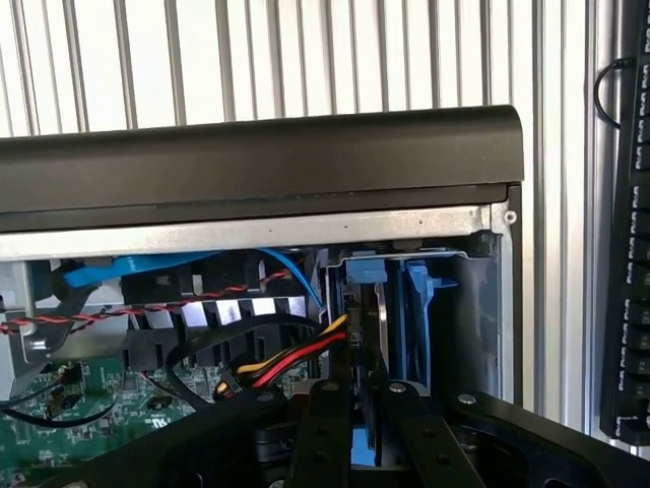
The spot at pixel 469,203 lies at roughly 15.1 centimetres from the camera.
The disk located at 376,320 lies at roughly 17.6 centimetres from the camera.
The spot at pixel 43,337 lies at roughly 17.0 centimetres from the camera.
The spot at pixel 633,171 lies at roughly 29.6 centimetres from the camera.
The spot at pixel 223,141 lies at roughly 15.1 centimetres from the camera.
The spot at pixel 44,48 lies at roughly 31.3 centimetres from the camera.
